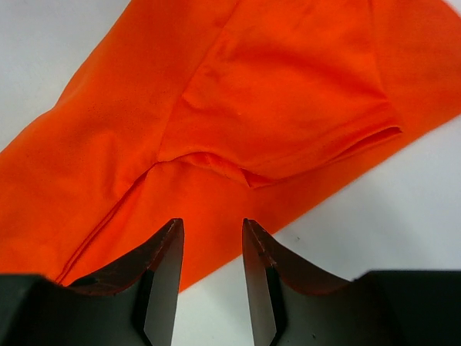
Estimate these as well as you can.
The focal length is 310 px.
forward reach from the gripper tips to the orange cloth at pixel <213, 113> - 3 inches
